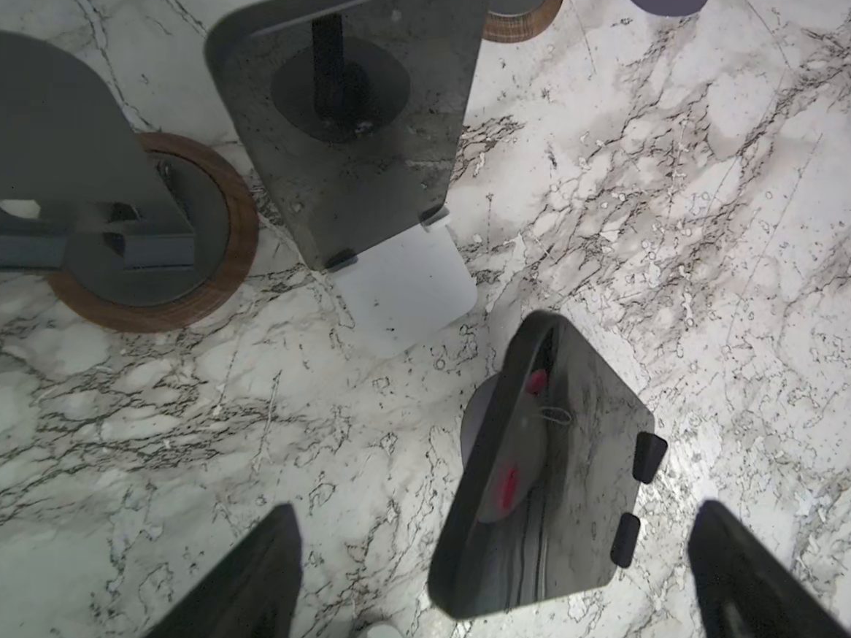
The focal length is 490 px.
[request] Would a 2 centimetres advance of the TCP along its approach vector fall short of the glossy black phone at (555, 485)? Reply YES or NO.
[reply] YES.
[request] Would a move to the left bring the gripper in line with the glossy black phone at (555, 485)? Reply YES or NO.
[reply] NO.
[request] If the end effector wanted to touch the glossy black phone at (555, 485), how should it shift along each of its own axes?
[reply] Right: 1.9 centimetres, then down: 3.4 centimetres, then forward: 3.8 centimetres.
